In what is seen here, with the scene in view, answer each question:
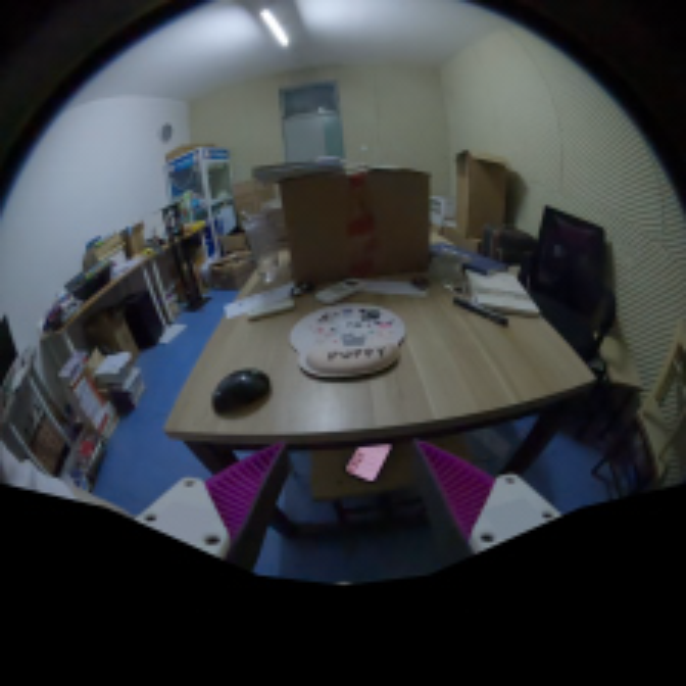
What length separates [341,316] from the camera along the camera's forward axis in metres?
0.591

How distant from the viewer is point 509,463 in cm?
55.6

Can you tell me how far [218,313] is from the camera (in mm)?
2370

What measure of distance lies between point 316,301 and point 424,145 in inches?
154.09

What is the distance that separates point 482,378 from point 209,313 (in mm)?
2539

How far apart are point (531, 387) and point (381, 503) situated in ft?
2.122

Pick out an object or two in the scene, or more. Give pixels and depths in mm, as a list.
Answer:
- pink note (372, 463): 584 mm
- open laptop (561, 271): 1011 mm
- dark mouse (243, 390): 396 mm
- cardboard box (353, 222): 677 mm
- round-edged wooden table (460, 381): 399 mm

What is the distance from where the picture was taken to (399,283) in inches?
28.77

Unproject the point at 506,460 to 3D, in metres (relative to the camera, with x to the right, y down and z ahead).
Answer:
(0.712, 0.517, 0.921)

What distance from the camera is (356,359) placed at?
0.433 meters

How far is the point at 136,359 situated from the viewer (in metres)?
1.843

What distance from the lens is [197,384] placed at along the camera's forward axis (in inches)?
17.67

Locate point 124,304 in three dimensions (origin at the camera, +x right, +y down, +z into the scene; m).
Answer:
(-1.942, -0.332, 1.741)

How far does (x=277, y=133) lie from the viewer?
2.955 metres

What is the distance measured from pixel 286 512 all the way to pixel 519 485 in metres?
1.026

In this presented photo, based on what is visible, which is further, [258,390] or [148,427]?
[148,427]

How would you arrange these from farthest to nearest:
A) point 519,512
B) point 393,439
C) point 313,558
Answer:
point 313,558 > point 393,439 > point 519,512

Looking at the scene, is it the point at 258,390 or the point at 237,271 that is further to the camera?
the point at 237,271
